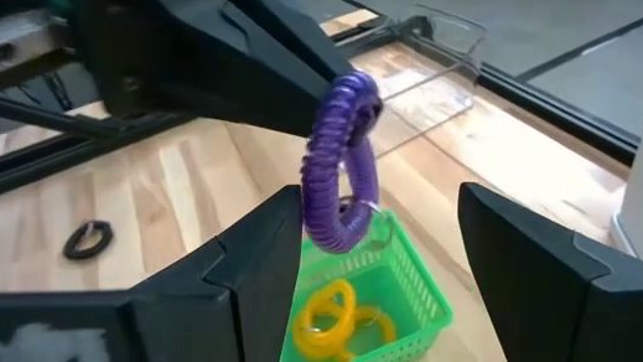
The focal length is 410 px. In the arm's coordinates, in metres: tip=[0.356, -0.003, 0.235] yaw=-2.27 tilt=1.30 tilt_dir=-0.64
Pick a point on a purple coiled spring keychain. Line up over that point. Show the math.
Purple coiled spring keychain: at (336, 220)
Spot straight below the gripper: below the image
Error right in the image ≈ -0.014 m
Error up in the image ≈ -0.005 m (as if seen from straight overhead; perspective puts the point's pixel above the landing spot)
Image right, in the arm's axes = (cos(yaw), sin(yaw)) = (cos(-2.27), sin(-2.27)) = (-0.644, -0.765)
Image up, in the arm's axes = (-sin(yaw), cos(yaw)) = (0.765, -0.644)
Move = error right × image right + error up × image up = -0.014 × (-0.644, -0.765) + (-0.005) × (0.765, -0.644) = (0.005, 0.014) m
Target = tip + move = (0.356, -0.003) + (0.005, 0.014) = (0.361, 0.011) m
Distance to move = √(0.005² + 0.014²) = 0.015 m
Lined up already (within 0.02 m)? 0.015 < 0.02, so yes
